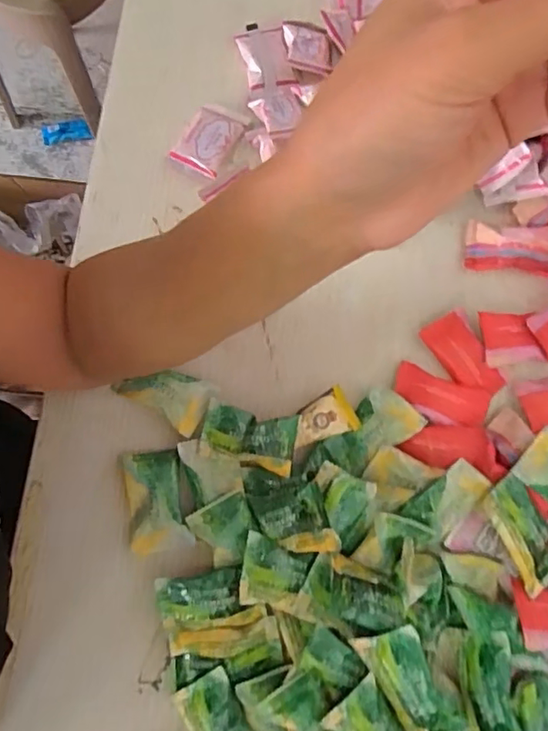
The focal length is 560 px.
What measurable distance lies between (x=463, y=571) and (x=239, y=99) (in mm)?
373

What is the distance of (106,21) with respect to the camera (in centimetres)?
118.7

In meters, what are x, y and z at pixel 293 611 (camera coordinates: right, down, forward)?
(0.009, 0.151, 0.371)

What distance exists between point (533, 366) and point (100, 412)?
313 millimetres

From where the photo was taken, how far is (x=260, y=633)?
380 mm

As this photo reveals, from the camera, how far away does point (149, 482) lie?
378 mm

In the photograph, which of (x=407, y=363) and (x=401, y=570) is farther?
(x=407, y=363)

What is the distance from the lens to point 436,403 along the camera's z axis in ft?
1.33

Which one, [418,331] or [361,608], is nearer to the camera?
[361,608]

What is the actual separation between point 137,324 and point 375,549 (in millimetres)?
220

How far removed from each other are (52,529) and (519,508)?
1.008ft

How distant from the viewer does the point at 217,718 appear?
0.37m

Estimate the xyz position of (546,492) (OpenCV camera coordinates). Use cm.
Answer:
(17.2, 7.8, 39.6)

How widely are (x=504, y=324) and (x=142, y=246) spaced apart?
0.27 m

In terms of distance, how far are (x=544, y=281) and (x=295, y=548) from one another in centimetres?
26.2

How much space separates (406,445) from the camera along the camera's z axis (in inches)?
15.94

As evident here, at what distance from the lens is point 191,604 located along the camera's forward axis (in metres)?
0.37

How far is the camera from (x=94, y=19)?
1.19m

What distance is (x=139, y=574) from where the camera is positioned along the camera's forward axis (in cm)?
38.1

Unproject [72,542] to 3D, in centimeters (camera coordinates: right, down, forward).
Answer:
(-13.9, 11.9, 38.1)
